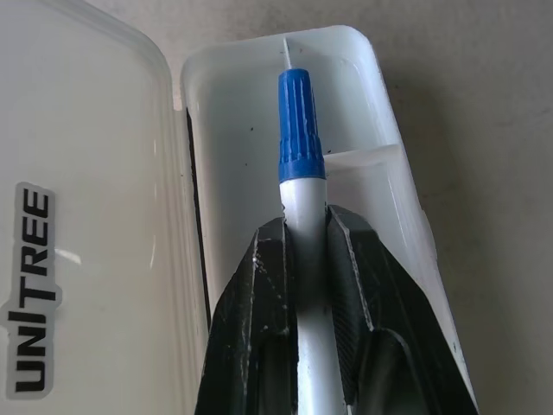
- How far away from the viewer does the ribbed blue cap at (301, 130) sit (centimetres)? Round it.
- 10 cm
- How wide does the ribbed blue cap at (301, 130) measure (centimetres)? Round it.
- 1 cm
